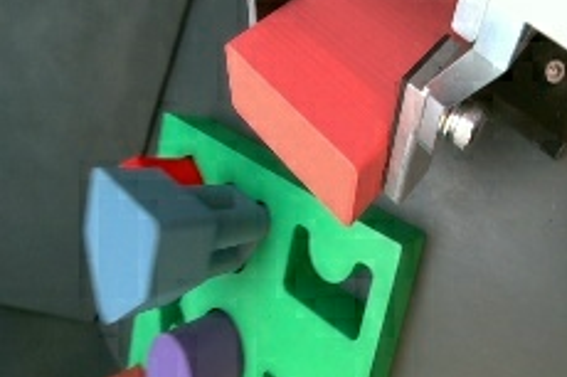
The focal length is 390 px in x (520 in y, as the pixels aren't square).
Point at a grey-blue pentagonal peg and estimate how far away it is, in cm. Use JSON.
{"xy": [151, 237], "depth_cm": 19.4}
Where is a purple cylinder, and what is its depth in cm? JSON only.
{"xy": [195, 365], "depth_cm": 26.1}
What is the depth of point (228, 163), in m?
0.30
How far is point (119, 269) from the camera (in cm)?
21.0
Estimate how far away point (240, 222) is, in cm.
25.7
